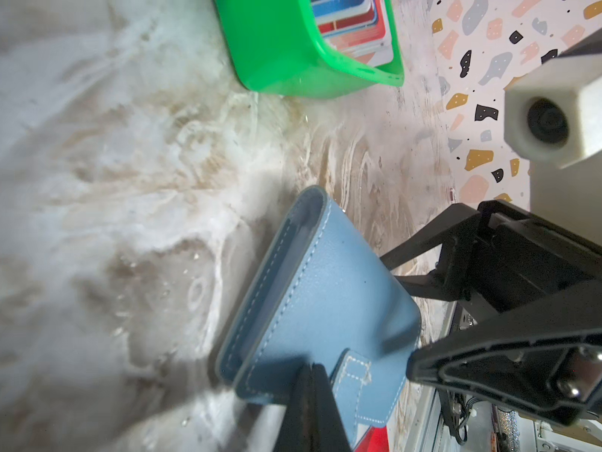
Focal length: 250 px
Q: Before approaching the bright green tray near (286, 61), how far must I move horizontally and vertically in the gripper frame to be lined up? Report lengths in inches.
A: 0.3 in left; 3.8 in up
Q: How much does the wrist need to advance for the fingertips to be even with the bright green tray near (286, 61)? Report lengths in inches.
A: 1.2 in
